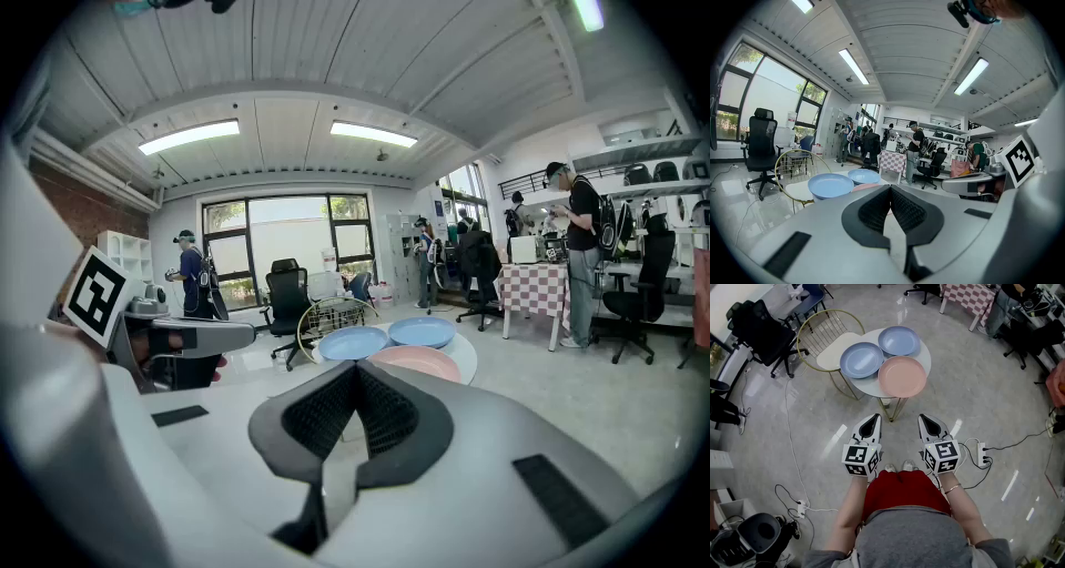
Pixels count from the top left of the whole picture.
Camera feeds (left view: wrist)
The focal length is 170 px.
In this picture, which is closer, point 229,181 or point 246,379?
point 246,379

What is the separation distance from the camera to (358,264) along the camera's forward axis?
12.189ft

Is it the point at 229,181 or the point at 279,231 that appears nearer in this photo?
the point at 229,181

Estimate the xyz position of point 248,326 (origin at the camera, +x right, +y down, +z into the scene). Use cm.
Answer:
(-11.3, 4.8, 15.2)

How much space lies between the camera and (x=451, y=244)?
4.127m

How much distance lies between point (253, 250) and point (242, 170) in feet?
4.778

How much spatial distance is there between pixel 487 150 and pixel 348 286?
3.541m

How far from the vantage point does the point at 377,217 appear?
349.6 centimetres

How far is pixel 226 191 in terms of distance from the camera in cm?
229.4

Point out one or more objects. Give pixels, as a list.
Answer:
- big windows (282,233)
- checkered-cloth table (533,291)
- ceiling strip lights (189,135)

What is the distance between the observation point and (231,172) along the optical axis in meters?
2.146

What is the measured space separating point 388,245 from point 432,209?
6.625 ft

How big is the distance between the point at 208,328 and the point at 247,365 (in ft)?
6.685

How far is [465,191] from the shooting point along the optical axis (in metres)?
4.754

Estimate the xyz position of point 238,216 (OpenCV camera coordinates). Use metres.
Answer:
(-2.306, -1.207, 2.734)

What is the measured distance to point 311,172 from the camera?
278.6 cm

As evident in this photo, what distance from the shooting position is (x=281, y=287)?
1907mm

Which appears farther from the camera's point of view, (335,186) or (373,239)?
(373,239)
